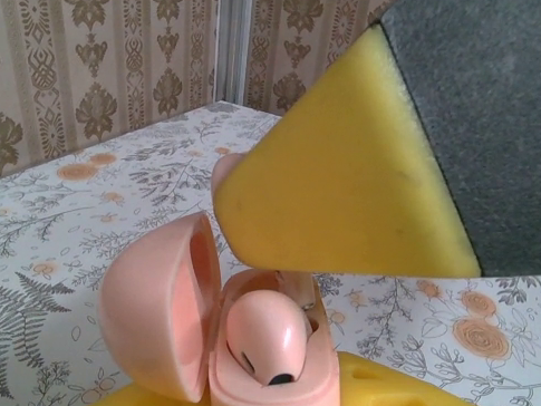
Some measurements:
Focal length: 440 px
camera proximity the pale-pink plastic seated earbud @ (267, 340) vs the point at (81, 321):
the pale-pink plastic seated earbud @ (267, 340)
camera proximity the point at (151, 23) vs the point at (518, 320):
the point at (518, 320)
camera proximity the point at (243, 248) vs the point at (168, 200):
the point at (243, 248)
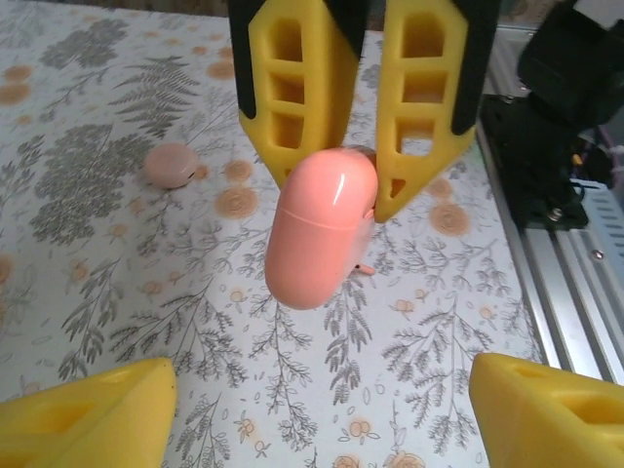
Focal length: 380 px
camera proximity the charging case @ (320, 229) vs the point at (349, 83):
the charging case @ (320, 229)
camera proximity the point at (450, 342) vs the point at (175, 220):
the point at (450, 342)
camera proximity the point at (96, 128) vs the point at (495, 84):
the point at (96, 128)
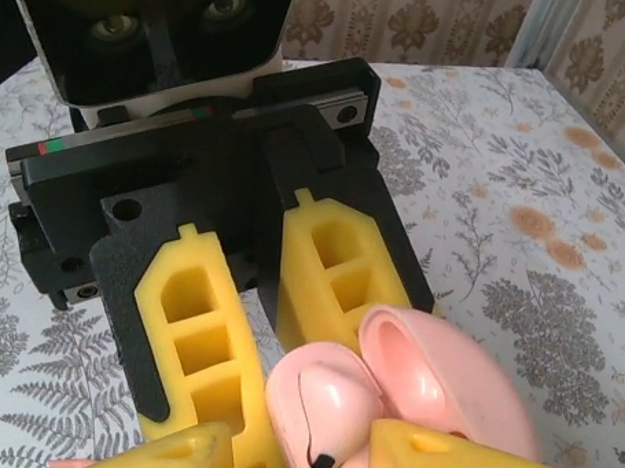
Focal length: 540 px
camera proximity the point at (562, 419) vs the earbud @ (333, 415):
the earbud @ (333, 415)
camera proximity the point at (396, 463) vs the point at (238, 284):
the point at (396, 463)
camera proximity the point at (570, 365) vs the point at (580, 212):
the point at (570, 365)
